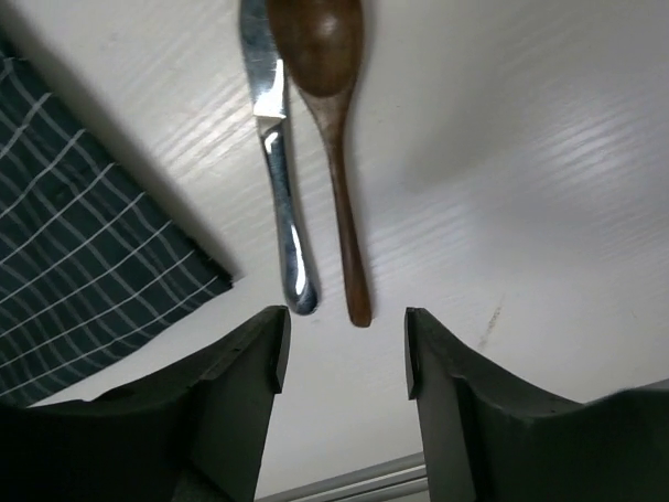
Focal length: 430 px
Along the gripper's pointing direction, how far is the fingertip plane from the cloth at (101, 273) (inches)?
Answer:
2.0in
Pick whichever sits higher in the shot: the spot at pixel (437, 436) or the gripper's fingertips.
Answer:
The gripper's fingertips
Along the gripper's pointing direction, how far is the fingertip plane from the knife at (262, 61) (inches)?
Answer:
3.1in
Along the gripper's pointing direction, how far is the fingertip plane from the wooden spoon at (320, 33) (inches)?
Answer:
2.6in
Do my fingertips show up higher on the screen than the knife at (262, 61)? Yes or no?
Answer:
No
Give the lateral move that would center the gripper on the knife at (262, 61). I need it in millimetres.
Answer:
Left by 32mm
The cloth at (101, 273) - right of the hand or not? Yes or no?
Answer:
No
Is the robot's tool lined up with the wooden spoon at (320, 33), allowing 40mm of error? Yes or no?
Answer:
No
